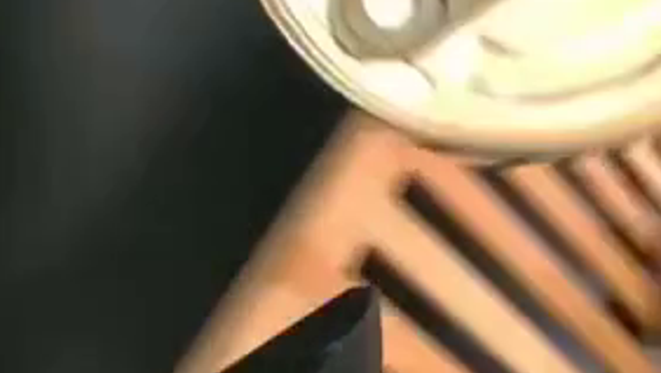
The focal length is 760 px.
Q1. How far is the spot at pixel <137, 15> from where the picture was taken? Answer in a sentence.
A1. The spot at pixel <137, 15> is at a depth of 375 mm.

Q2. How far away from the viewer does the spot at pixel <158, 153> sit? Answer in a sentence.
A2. The camera depth at the spot at pixel <158, 153> is 367 mm.

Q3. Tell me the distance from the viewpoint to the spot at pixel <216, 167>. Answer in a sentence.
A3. In camera coordinates, the spot at pixel <216, 167> has a depth of 382 mm.

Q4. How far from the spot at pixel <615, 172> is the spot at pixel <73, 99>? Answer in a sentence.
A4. A straight line from the spot at pixel <73, 99> to the spot at pixel <615, 172> would be 231 mm long.

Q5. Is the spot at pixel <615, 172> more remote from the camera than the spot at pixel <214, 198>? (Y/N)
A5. N

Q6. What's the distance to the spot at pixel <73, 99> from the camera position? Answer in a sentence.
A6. The z-distance from the camera to the spot at pixel <73, 99> is 351 mm.

